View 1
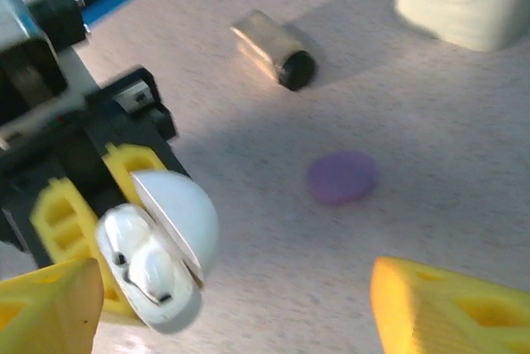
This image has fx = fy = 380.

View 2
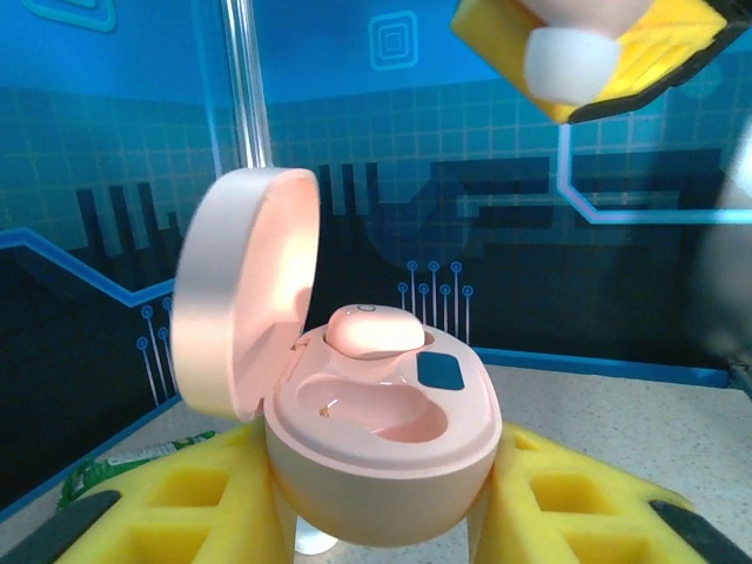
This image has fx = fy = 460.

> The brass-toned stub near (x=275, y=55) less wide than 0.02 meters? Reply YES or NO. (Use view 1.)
NO
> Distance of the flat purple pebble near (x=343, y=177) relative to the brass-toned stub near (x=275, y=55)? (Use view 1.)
About 0.147 meters
